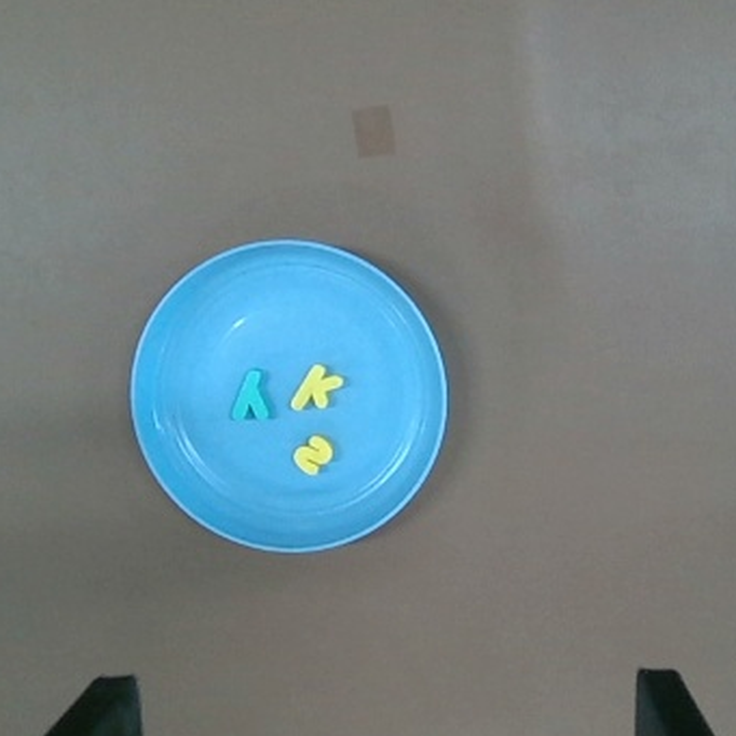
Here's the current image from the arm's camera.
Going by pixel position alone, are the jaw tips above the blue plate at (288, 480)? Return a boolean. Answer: false
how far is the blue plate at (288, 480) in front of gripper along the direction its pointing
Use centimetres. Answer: roughly 38.0 cm
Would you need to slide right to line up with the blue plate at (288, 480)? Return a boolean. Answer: false
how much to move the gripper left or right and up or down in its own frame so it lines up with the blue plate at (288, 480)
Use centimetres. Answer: left: 9.3 cm, down: 4.2 cm
